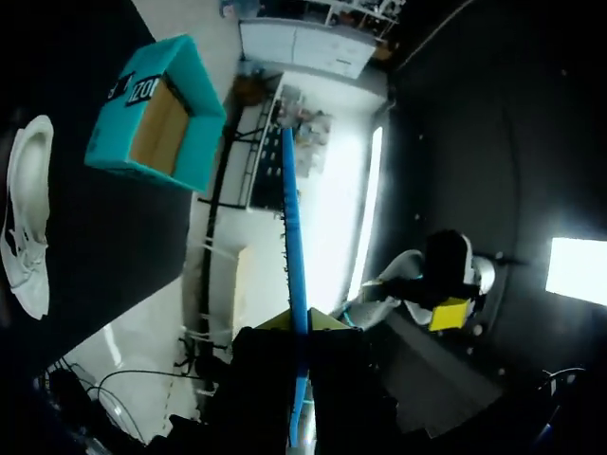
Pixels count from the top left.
Give me the depth of the shoebox near 156,109.
Answer:
36 centimeters
At what distance from the camera does the spot at 225,172 appear?
Answer:
299 centimeters
What's the range from the camera to the spot at 330,257?
Answer:
317 centimeters
I need the actual distance from the shoebox near 156,109 to the spot at 341,116, not the on-screen one.
Answer:
357 centimeters
Kindly provide the distance between the spot at 193,273 and the spot at 266,123.
Answer:
244 centimeters
please estimate depth for the spot at 341,116
Answer:
322 centimeters
Range to the spot at 377,95?
Answer:
266 centimeters
What's the depth of the spot at 239,304 in this frame?
Answer:
278 centimeters
